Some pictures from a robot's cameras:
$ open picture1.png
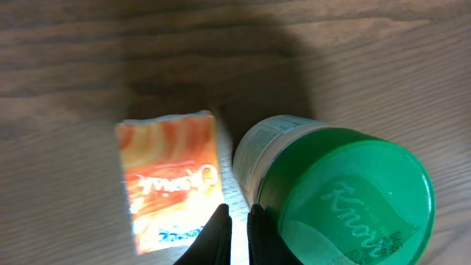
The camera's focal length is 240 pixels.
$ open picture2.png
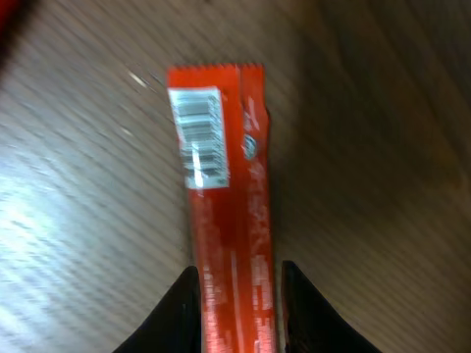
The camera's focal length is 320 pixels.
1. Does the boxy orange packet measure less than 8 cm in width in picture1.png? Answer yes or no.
yes
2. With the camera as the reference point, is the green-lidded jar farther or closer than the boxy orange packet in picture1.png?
closer
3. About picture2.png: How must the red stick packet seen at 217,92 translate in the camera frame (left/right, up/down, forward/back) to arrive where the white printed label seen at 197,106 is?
0.6 cm to the left, 0.4 cm down, 0.0 cm back
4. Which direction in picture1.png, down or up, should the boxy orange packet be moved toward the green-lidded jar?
down
